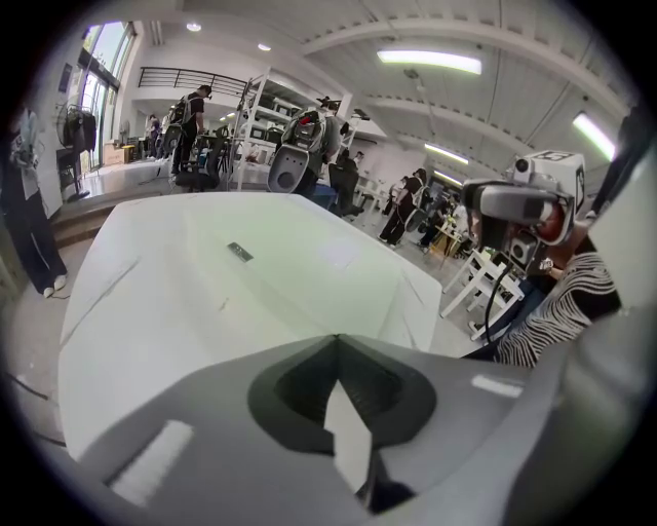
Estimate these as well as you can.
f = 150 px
In this image, the depth of the spot at pixel (303, 327) is roughly one hundred eighty-two millimetres.
The range from the camera to the spot at pixel (457, 350) is one thousand two hundred eleven millimetres.
Looking at the spot at pixel (244, 260) and the spot at pixel (216, 357), the one further back is the spot at pixel (244, 260).
The range from the camera to the spot at pixel (401, 250) is three thousand eighteen millimetres.
Seen from the camera, the spot at pixel (332, 246) lies further off than the spot at pixel (366, 300) by about one hundred twenty-two millimetres.
